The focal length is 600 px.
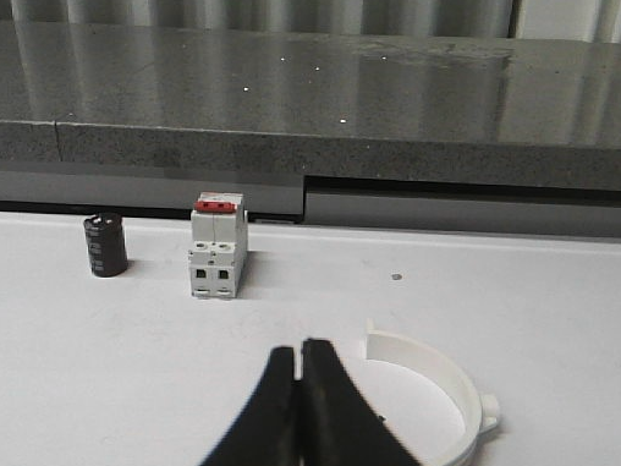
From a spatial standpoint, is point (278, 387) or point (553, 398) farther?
point (553, 398)

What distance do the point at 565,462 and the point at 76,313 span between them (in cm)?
34.6

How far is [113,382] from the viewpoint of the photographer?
39.1 cm

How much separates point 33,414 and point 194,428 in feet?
0.325

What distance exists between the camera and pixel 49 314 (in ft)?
1.490

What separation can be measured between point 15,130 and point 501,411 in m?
0.471

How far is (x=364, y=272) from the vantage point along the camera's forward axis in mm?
525

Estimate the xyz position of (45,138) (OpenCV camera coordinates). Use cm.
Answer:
(-24.4, -8.7, 55.1)

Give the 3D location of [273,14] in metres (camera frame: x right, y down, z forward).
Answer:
(-0.065, -0.380, 1.044)

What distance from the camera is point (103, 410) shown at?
368 mm

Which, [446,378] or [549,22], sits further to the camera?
[549,22]

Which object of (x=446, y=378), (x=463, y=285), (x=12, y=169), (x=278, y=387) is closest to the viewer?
(x=278, y=387)

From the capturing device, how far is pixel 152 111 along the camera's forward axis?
592 millimetres

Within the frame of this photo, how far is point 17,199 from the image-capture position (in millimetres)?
602

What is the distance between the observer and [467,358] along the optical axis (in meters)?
0.425

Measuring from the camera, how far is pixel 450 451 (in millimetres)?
324

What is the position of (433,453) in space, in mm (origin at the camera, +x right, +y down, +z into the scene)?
(70, 125, 348)

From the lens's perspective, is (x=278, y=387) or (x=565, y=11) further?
(x=565, y=11)

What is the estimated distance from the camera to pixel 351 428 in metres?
0.083

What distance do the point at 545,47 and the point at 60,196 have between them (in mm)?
782

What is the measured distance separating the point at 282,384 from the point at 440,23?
103.3 cm

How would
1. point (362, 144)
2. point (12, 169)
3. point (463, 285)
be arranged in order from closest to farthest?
point (463, 285)
point (362, 144)
point (12, 169)

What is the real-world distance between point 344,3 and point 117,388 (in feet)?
2.724
